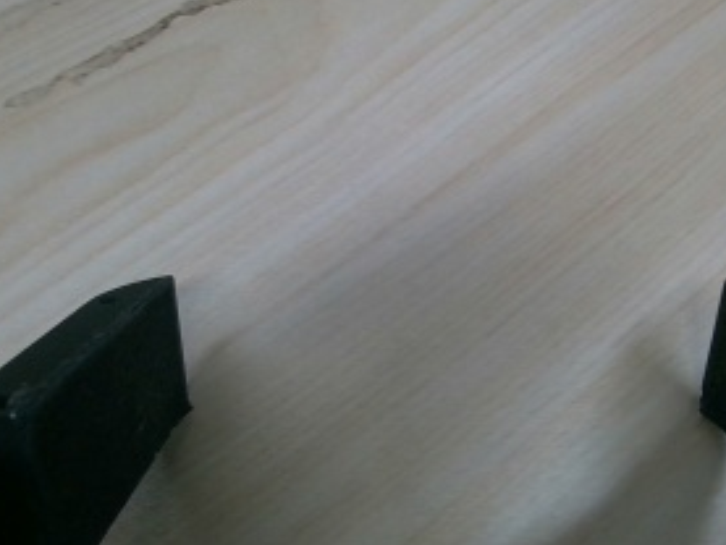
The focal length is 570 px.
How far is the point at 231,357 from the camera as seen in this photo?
0.341ft

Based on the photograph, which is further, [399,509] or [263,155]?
[263,155]

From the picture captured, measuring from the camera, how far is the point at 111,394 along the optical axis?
7.0cm

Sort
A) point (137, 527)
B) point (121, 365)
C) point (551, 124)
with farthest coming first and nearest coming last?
point (551, 124) > point (137, 527) > point (121, 365)

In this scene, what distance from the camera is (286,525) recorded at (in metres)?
0.093

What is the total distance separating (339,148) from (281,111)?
0.016 meters

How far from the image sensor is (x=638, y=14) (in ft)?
0.427

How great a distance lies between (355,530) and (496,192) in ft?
0.223

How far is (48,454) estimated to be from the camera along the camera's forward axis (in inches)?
2.36

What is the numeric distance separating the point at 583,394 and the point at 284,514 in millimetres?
54

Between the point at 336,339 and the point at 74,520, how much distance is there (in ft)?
0.165

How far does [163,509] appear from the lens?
0.312ft

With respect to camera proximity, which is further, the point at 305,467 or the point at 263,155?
the point at 263,155

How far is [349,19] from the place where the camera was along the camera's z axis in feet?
0.440

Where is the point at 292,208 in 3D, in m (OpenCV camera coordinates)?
(-0.014, -0.013, 0.115)

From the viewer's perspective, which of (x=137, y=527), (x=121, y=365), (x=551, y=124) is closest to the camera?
(x=121, y=365)

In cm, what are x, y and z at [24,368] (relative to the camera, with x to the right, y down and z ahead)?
(-3.7, 1.0, 6.4)

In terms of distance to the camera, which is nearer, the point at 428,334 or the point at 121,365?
the point at 121,365

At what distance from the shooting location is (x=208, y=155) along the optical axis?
12.1cm

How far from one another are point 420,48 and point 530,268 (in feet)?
0.192

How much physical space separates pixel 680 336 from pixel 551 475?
0.035 meters

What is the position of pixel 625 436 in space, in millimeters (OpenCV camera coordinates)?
(45, 28, 95)

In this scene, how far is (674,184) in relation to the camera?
11.2cm
